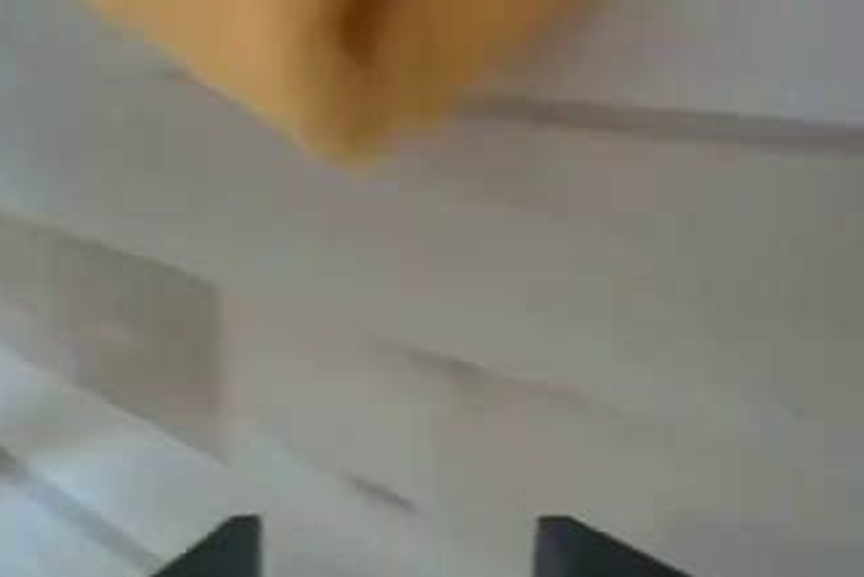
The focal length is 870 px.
What's the forward offset of the orange towel at 341,17 from the fingertips along the tool axis? Tell me briefly.
About 1.7 cm along the axis.
Quick one: lateral offset from the jaws to the orange towel at 341,17? Tell me briefly.
For the orange towel at 341,17: 0.7 cm to the left.
How far vertically does the orange towel at 341,17 sit from the gripper's forward line, in the gripper's own frame? Tell me briefly.
Moving 6.2 cm up aligns it.
